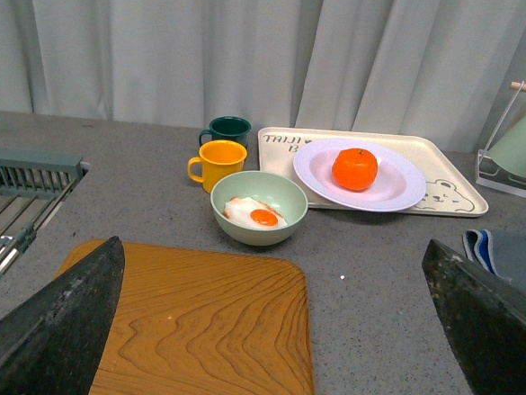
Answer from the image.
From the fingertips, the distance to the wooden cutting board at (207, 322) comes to 30.8 cm.
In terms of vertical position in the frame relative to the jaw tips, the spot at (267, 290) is further down.
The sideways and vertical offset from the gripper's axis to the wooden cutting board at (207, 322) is 4.2 cm left and 24.9 cm down.
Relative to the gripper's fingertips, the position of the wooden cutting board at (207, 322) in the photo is lower.
